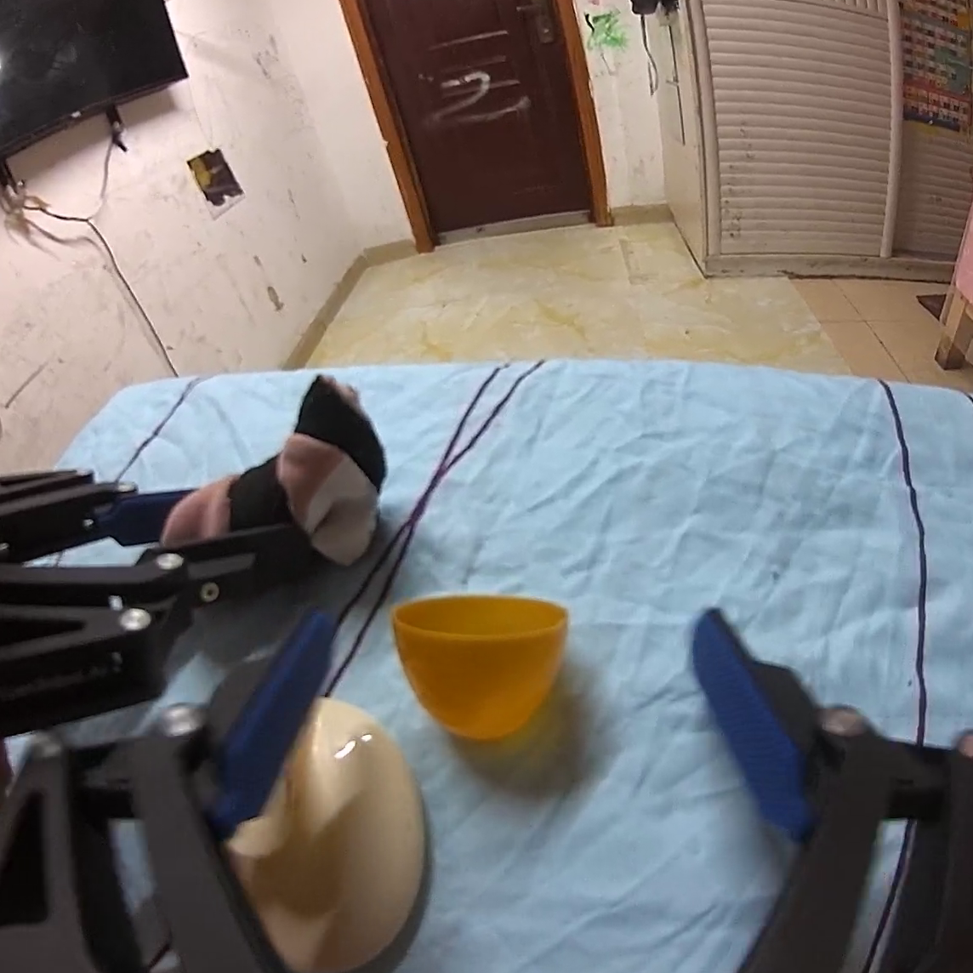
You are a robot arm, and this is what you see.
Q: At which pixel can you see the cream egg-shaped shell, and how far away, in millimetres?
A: (x=332, y=849), 94 millimetres
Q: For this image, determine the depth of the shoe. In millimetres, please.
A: I can't answer that: there isn't a shoe in the photo.
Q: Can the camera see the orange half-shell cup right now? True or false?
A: True
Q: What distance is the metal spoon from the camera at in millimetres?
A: This photo doesn't show any metal spoon.
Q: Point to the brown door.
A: (x=486, y=83)
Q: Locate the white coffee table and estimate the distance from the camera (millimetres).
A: I can't see the white coffee table here.
